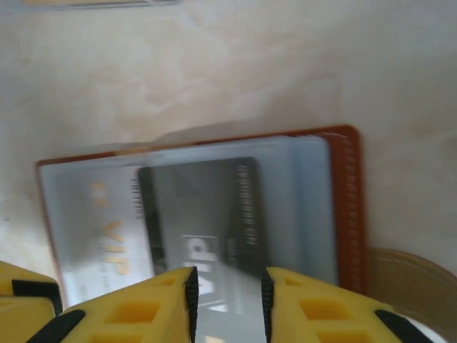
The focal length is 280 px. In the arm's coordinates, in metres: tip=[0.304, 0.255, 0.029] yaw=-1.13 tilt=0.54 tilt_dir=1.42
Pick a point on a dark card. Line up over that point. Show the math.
Dark card: pixel (208, 215)
Where the gripper would land: (240, 270)
Gap right in the picture: about -0.012 m
Gap up in the picture: about 0.018 m
Picture right, in the arm's axes = (cos(yaw), sin(yaw)) = (cos(-1.13), sin(-1.13)) = (0.427, -0.904)
Picture up, in the arm's axes = (-sin(yaw), cos(yaw)) = (0.904, 0.427)
Move = gap right * picture right + gap up * picture up = -0.012 * (0.427, -0.904) + 0.018 * (0.904, 0.427) = (0.011, 0.019) m
New position = tip + move = (0.304, 0.255) + (0.011, 0.019) = (0.315, 0.274) m
Distance to move = sqrt(0.011^2 + 0.019^2) = 0.022 m
Lined up already (within 0.02 m)? 0.022 >= 0.02, so no
